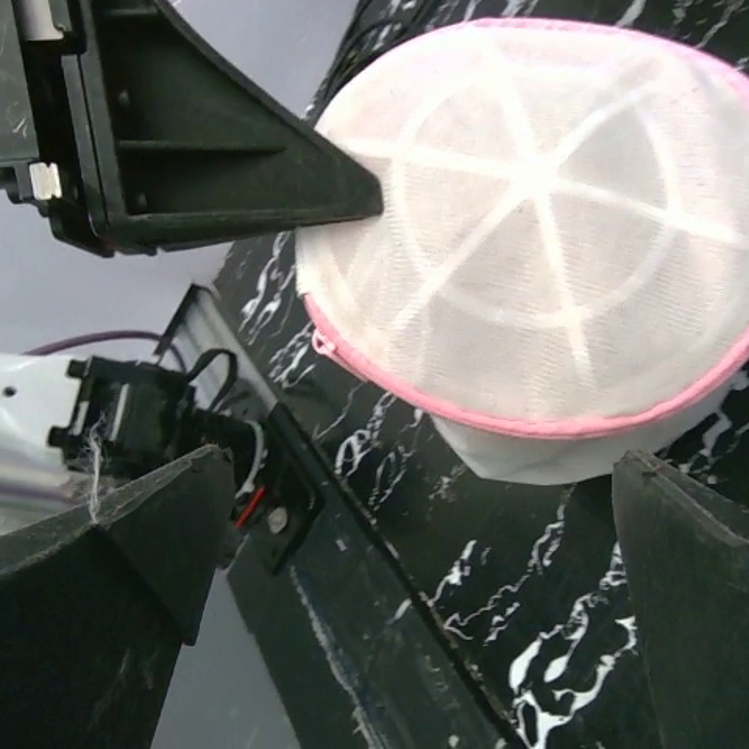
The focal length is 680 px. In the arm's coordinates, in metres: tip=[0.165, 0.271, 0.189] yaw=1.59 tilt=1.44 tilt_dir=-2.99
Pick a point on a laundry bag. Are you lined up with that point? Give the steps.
Laundry bag: at (551, 297)
Where the gripper would land if lowered straight down: (748, 581)
Gap right in the image: about 0.002 m
Gap up in the image: about 0.072 m
Image right, in the arm's axes = (cos(yaw), sin(yaw)) = (cos(1.59), sin(1.59)) = (-0.019, 1.000)
Image up, in the arm's axes = (-sin(yaw), cos(yaw)) = (-1.000, -0.019)
Move = gap right * image right + gap up * image up = 0.002 * (-0.019, 1.000) + 0.072 * (-1.000, -0.019) = (-0.072, 0.001) m
New position = tip + move = (0.165, 0.271) + (-0.072, 0.001) = (0.093, 0.272) m
Length of the move = sqrt((-0.072)^2 + 0.001^2) = 0.072 m
Lined up (within 0.02 m)? 0.072 >= 0.02, so no
